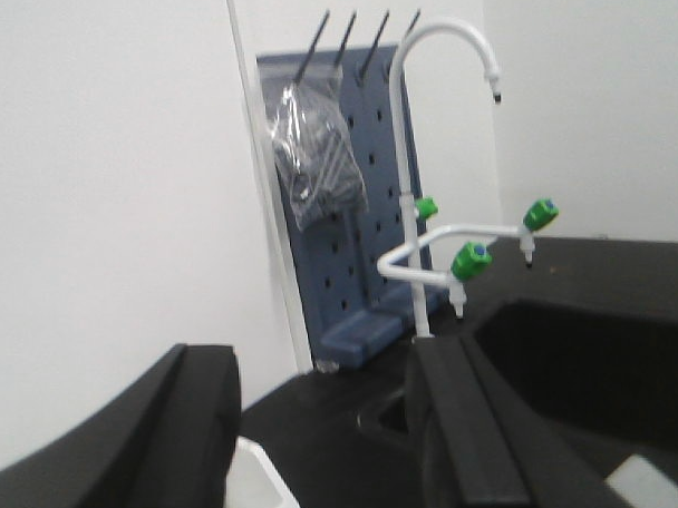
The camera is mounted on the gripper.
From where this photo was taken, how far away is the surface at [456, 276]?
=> 78.5 centimetres.
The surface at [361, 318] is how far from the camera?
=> 106.6 centimetres.
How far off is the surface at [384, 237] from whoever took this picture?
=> 113.3 centimetres.
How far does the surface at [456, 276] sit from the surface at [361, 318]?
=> 31.9 centimetres.
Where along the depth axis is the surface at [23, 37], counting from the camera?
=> 62.7 centimetres.
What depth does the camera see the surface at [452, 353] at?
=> 10.9 centimetres.
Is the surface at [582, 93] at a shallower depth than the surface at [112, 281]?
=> No.
